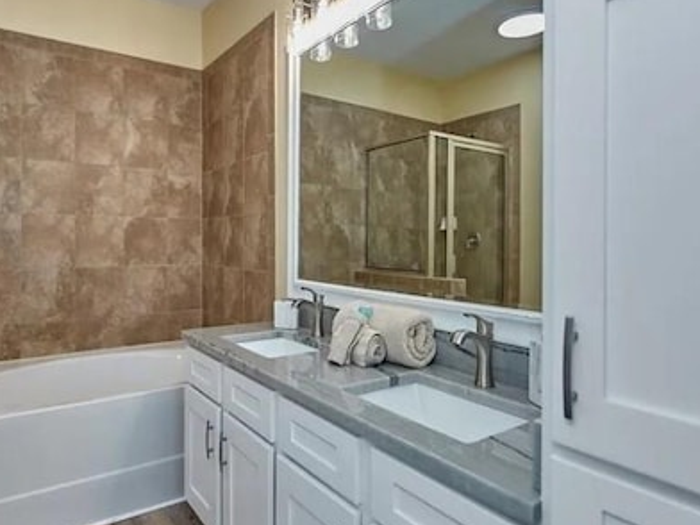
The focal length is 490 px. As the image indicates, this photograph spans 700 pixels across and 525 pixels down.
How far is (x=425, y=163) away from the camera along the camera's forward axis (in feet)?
5.81

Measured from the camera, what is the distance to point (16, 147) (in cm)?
259

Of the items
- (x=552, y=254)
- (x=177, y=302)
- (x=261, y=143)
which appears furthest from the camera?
(x=177, y=302)

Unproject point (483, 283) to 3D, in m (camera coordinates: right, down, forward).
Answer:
(0.40, 0.06, 1.55)

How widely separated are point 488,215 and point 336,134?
2.88 ft

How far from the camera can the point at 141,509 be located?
227 centimetres

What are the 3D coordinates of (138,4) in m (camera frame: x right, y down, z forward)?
(-1.34, -1.63, 2.97)

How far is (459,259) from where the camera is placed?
1.63 meters

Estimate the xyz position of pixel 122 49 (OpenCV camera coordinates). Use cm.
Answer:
(-142, -133, 292)

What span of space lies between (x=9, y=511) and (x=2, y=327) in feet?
3.50

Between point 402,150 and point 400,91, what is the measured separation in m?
0.23

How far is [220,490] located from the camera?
72.0 inches

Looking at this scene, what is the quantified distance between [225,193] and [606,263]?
2.50 m

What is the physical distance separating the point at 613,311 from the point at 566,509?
0.31 metres

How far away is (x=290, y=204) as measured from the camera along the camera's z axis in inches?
92.9

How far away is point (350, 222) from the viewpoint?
2.11 metres

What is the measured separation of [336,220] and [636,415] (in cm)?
158

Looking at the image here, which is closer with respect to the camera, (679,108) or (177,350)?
(679,108)

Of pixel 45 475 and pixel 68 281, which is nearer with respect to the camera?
pixel 45 475

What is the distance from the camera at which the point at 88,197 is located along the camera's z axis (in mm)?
2825

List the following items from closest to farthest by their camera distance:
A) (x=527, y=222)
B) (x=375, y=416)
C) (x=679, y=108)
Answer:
(x=679, y=108) < (x=375, y=416) < (x=527, y=222)

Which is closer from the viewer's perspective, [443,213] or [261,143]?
[443,213]

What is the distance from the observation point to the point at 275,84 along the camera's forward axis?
95.6 inches
